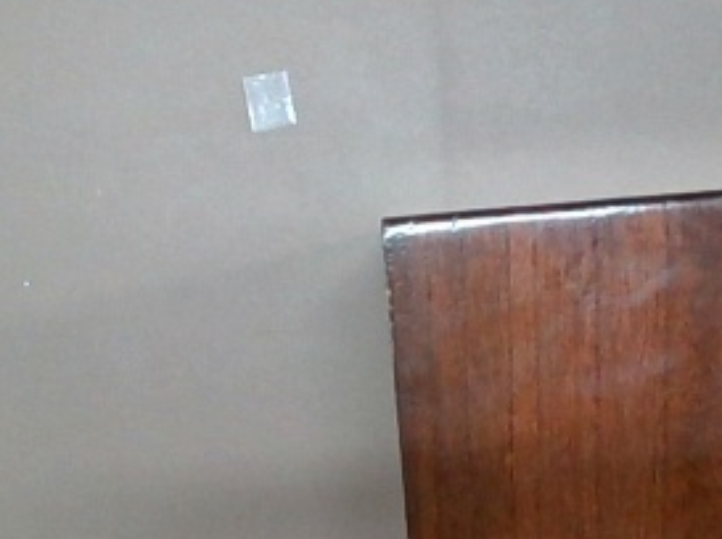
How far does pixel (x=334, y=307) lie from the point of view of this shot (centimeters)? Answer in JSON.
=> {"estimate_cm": 55}
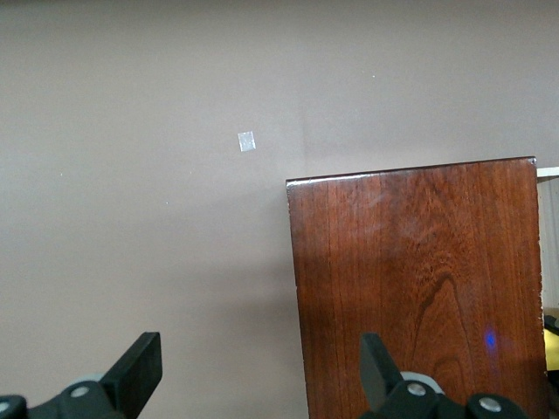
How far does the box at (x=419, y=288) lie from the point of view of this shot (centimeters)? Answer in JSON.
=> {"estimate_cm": 35}
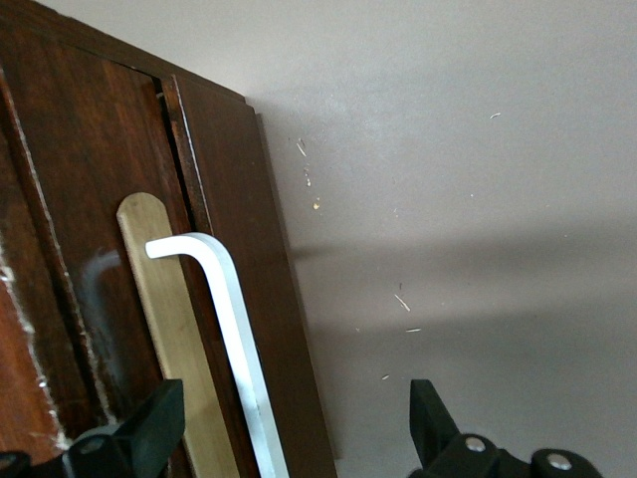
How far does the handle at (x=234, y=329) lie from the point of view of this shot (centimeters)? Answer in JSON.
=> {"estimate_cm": 16}
